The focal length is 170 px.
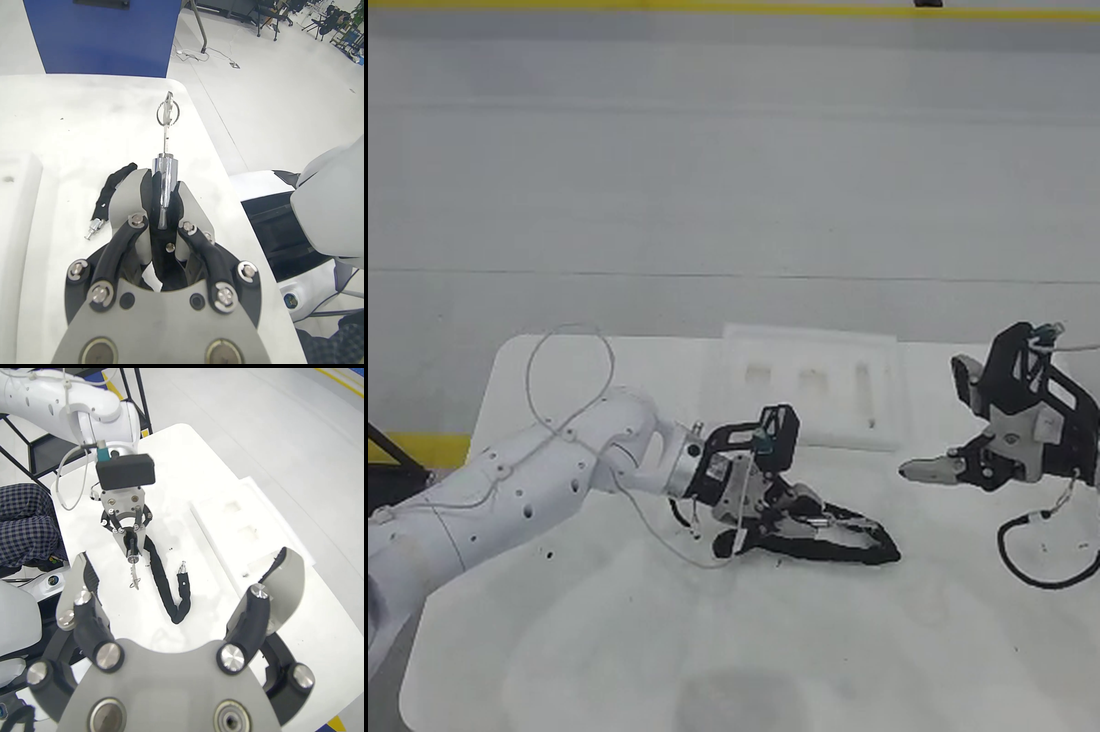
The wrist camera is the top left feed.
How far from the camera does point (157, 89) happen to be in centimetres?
50.0

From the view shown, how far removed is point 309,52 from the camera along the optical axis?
146.37 inches

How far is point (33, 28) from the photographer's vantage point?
0.368 meters

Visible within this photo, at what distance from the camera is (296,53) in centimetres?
337.2

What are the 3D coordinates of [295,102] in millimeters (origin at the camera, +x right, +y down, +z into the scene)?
(1449, -1013, 2193)

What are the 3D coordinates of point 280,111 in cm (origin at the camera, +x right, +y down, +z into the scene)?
(112.1, -80.3, 196.5)

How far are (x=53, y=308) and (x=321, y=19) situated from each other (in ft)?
24.719

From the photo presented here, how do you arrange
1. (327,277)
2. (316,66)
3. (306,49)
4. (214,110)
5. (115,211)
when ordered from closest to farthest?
(115,211) < (327,277) < (214,110) < (316,66) < (306,49)

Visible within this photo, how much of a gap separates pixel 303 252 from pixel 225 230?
21.53 inches

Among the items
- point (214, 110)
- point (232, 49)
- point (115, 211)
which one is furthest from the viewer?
point (232, 49)

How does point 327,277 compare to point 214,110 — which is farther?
point 214,110

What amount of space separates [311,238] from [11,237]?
0.520m

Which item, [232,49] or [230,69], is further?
[232,49]

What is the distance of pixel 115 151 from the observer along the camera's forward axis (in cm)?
34.7

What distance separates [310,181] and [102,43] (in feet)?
2.092

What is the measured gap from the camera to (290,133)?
5.903ft

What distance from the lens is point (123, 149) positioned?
355mm

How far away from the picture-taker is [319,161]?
0.358m

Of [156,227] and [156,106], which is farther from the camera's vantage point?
[156,106]

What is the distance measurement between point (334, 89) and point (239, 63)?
195.8cm

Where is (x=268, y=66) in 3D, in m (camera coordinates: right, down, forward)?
(1.309, -1.743, 2.558)

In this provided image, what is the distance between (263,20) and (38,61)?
4.645 meters

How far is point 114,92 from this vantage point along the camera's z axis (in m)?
0.441
